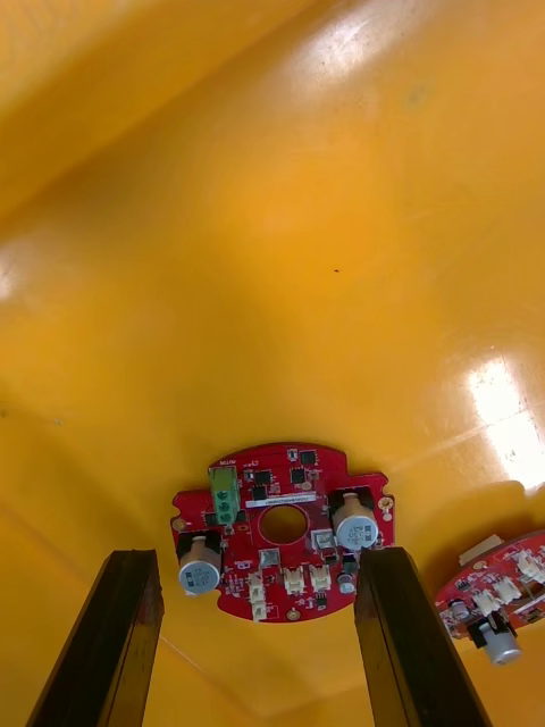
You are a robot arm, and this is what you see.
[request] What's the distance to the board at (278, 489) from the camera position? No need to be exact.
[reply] 175 mm.
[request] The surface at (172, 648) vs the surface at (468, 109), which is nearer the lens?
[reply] The surface at (468, 109).
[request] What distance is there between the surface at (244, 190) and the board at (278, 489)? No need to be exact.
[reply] 111 mm.
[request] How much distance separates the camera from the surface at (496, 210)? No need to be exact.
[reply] 135 mm.
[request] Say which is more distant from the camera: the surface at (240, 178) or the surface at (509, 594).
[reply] The surface at (509, 594).
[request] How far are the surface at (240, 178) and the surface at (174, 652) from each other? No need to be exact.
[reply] 238 mm.
